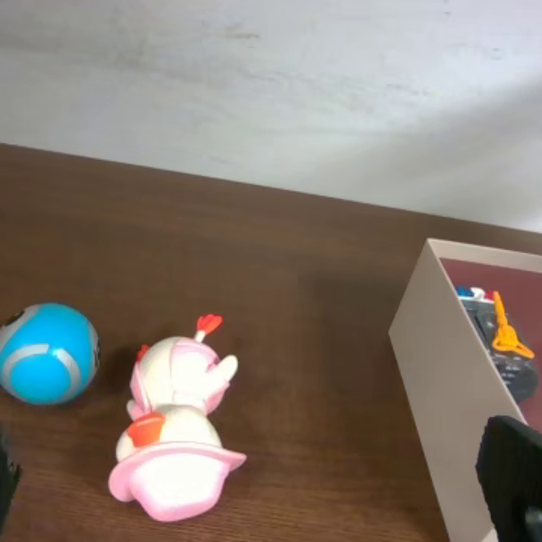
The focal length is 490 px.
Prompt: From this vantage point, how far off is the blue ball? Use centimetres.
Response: The camera is separated from the blue ball by 26.6cm.

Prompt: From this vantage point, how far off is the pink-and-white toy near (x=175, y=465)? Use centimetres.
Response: The camera is separated from the pink-and-white toy near (x=175, y=465) by 22.8cm.

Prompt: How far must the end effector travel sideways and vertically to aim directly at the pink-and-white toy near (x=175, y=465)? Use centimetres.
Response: The gripper is lined up with the pink-and-white toy near (x=175, y=465) once it moves 3.5cm left and 10.9cm down.

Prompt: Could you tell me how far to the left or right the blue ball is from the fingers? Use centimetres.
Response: The left-right offset of the blue ball with respect to the end effector is 11.1cm left.

